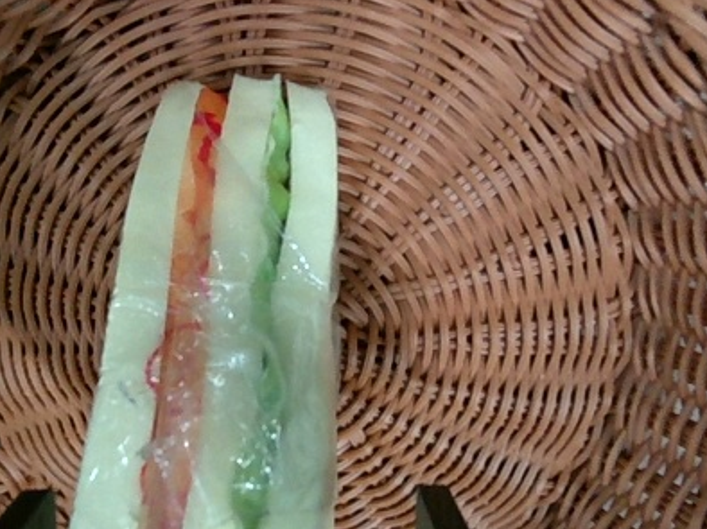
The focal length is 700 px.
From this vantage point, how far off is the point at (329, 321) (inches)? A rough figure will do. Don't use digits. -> six inches
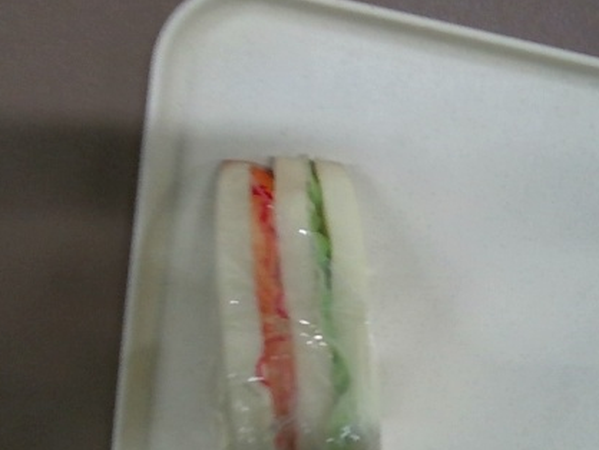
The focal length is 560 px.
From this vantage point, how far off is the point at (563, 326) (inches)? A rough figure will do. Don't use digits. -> nine inches
